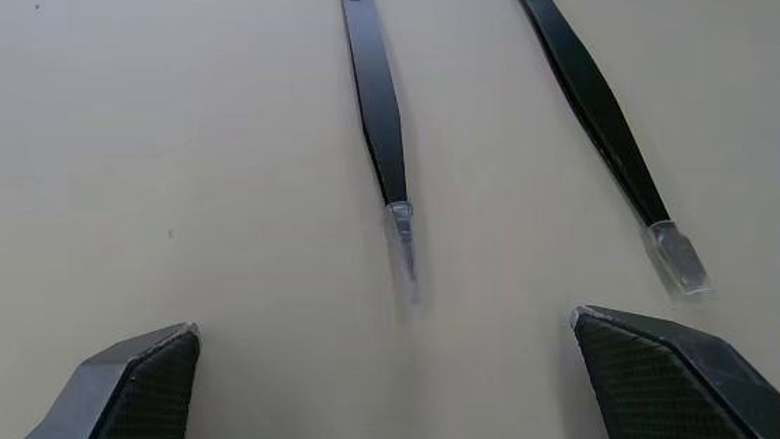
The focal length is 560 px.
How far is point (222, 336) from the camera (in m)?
0.10
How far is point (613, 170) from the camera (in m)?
0.13
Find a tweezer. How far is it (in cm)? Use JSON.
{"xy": [380, 110], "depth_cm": 12.5}
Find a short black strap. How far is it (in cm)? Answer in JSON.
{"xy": [588, 94], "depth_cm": 13.4}
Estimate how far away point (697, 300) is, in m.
0.11
